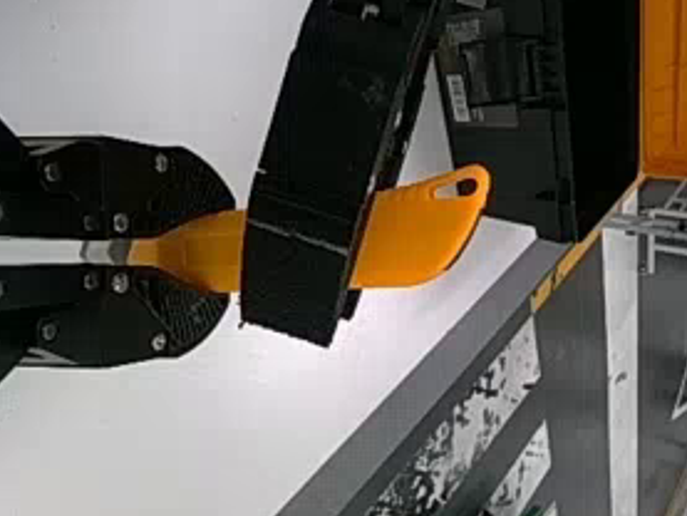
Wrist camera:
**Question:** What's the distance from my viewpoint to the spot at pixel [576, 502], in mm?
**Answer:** 3544 millimeters

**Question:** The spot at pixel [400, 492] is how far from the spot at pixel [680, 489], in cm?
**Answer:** 599.3 centimeters

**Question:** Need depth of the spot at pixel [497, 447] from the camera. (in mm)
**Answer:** 2517 millimeters

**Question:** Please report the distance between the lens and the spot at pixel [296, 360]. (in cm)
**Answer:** 49.2 centimeters

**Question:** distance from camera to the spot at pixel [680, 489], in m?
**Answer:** 6.161 meters

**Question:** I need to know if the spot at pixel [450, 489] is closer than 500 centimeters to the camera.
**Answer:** Yes

